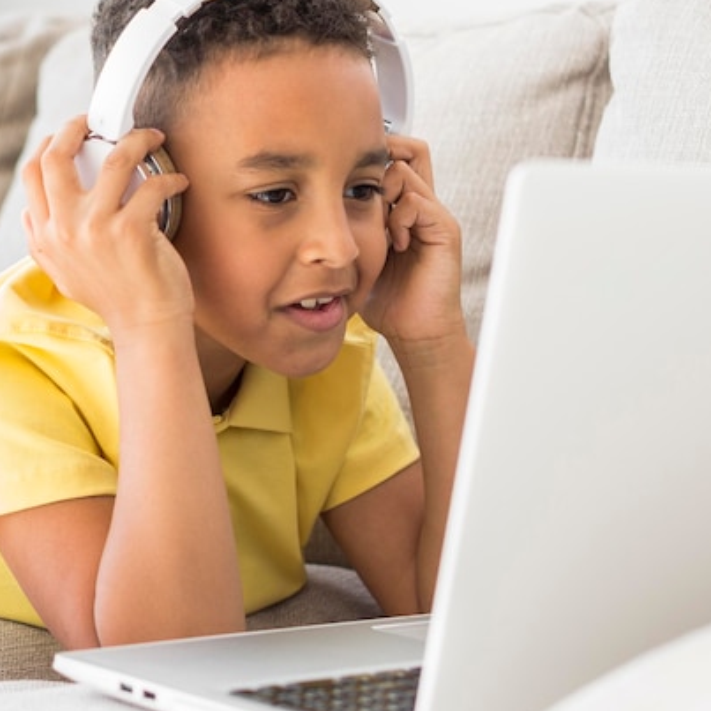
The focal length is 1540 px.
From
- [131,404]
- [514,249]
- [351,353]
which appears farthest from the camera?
[351,353]

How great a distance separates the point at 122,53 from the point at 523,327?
1.75 feet

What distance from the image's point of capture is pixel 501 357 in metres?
0.54

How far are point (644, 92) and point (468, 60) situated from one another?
9.5 inches

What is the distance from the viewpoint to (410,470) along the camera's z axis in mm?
1318

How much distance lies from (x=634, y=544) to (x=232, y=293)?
0.50m

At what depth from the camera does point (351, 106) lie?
1.05 m

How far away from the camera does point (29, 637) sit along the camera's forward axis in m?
1.09

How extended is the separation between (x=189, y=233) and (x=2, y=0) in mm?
1734

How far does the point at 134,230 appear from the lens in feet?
3.24

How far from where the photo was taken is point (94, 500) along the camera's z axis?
1.02 m

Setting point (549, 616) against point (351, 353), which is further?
point (351, 353)

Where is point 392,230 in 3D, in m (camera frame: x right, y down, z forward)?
(0.03, -0.10, 1.19)

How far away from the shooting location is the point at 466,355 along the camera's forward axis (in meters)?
1.20

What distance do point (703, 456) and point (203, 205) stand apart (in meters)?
0.52

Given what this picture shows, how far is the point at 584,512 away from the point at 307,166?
1.60 feet

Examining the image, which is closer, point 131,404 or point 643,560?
point 643,560

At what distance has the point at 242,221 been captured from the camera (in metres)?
1.03

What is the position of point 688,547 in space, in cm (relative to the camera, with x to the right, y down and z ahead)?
(13, 8, 63)

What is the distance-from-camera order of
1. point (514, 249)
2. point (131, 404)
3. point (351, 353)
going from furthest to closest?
point (351, 353) → point (131, 404) → point (514, 249)

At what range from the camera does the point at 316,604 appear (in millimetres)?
1240

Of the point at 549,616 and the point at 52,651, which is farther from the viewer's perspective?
the point at 52,651

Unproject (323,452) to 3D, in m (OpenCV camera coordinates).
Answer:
(-0.03, 0.08, 1.26)
